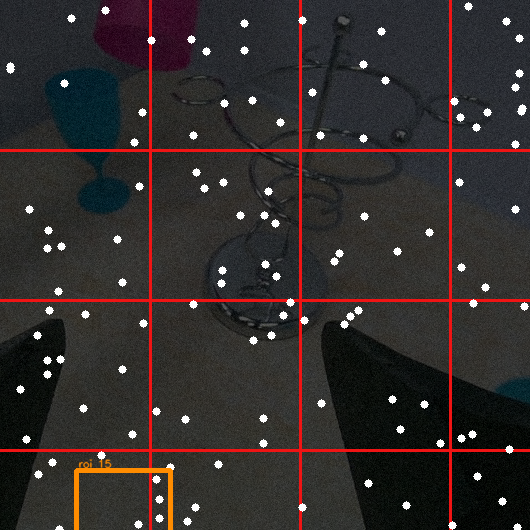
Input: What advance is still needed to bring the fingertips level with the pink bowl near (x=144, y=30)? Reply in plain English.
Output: Estimated 277mm.
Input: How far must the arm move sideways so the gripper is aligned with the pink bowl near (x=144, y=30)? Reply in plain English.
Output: I'd say 42mm left.
